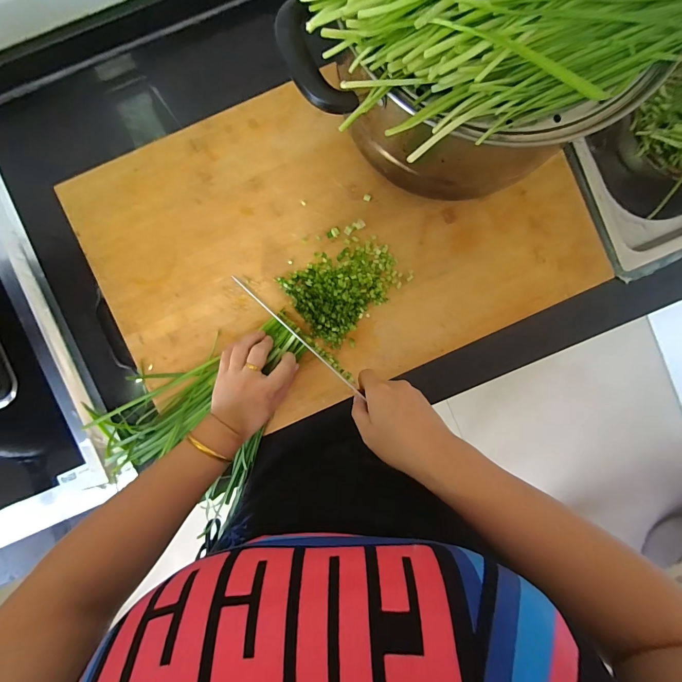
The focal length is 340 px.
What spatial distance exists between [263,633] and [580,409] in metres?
1.577

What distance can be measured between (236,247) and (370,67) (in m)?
0.246

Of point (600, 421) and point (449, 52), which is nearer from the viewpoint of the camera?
point (449, 52)

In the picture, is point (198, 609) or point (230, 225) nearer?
point (198, 609)

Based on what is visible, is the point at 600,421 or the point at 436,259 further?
the point at 600,421

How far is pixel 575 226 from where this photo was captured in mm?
426

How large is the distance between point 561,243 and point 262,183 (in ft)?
1.244

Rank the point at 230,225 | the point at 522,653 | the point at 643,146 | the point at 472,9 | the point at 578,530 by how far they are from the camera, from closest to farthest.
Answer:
the point at 522,653 < the point at 472,9 < the point at 578,530 < the point at 230,225 < the point at 643,146

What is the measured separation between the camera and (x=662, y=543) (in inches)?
48.82

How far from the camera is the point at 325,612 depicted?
16.7 cm

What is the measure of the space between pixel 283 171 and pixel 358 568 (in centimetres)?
41.8

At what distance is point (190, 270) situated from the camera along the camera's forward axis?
1.384ft

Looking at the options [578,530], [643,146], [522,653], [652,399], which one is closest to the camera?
[522,653]

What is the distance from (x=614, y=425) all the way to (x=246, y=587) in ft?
5.200

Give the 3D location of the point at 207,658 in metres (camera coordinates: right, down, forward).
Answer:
(-0.060, 0.143, 0.155)

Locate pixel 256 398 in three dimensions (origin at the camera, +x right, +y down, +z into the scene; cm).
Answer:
(-9.0, 6.2, 37.0)

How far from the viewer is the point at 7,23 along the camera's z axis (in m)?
0.398

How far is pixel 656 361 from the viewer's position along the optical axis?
1.196 meters

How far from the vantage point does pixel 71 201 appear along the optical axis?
419mm

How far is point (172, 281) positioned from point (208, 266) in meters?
0.048

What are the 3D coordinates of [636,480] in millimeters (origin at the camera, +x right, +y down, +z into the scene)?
(1100, 519, 1279)

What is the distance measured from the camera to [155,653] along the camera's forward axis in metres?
0.159

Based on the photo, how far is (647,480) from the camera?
4.122 feet
